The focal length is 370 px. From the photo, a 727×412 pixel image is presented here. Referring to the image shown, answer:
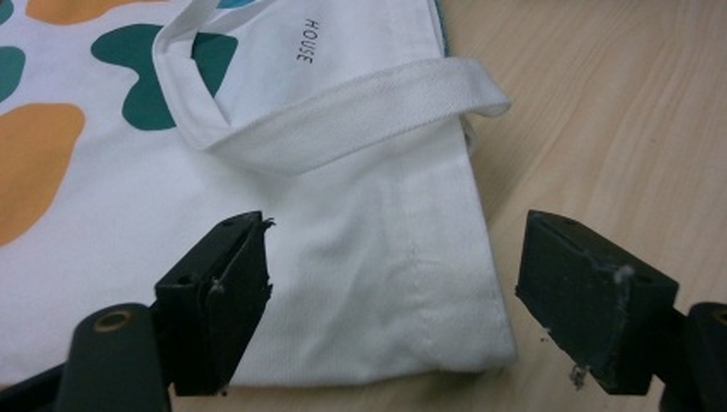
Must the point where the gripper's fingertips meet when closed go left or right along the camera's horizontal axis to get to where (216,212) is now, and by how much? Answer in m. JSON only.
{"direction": "left", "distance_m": 0.078}

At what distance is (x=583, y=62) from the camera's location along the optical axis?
19.2cm

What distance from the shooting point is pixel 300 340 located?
122 millimetres

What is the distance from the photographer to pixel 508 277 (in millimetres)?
130

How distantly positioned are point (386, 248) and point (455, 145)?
4.8cm

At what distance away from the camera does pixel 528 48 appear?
209 millimetres

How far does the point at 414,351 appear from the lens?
0.13 m

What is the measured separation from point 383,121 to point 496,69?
4.10 inches

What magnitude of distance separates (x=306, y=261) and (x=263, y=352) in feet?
0.12

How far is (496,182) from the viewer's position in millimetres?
162

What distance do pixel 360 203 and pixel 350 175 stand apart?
0.50 inches

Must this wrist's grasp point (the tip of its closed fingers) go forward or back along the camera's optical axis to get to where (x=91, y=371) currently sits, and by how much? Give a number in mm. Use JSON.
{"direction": "back", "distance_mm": 61}

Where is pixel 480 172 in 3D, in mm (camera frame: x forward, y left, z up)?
(167, -54, 15)

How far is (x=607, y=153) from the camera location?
157 millimetres

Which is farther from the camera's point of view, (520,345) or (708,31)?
(708,31)

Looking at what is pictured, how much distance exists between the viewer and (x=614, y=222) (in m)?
0.14

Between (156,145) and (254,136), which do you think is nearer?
(254,136)

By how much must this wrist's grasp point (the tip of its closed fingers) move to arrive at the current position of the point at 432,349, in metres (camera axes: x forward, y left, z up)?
(0.011, -0.013, -0.042)

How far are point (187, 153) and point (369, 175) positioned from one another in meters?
0.10

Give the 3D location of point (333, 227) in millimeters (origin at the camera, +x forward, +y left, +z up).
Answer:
(152, 12, -9)

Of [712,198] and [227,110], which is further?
[227,110]

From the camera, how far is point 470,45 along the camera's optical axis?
0.22 meters

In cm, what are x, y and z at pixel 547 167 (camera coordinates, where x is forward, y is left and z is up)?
(16.1, -8.1, 1.6)

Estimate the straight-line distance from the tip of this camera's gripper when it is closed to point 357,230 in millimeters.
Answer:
41

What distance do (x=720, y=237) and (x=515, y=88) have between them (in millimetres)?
107
